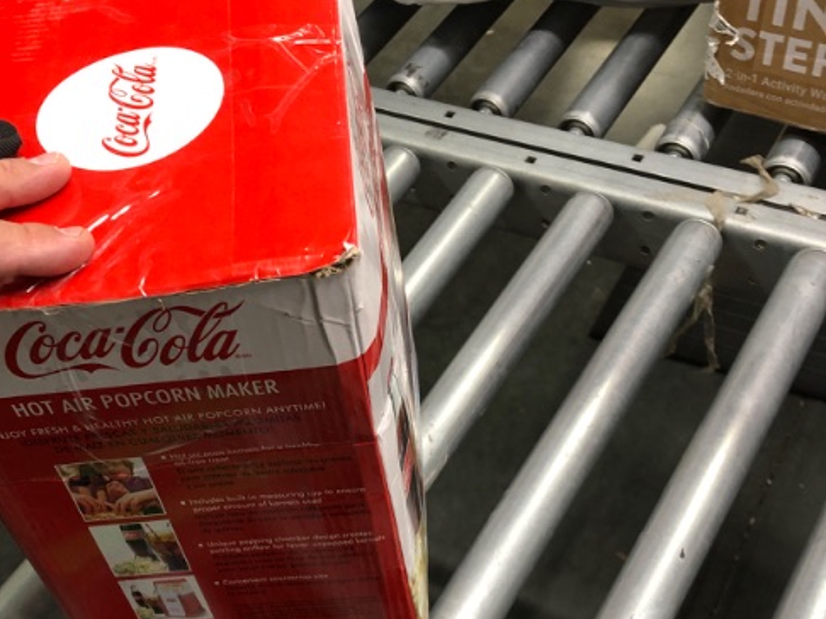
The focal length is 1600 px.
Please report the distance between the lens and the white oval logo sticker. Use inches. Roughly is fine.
30 inches

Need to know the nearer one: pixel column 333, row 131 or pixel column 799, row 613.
pixel column 333, row 131

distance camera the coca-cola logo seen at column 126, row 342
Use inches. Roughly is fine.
28 inches

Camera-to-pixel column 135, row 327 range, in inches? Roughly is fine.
28 inches

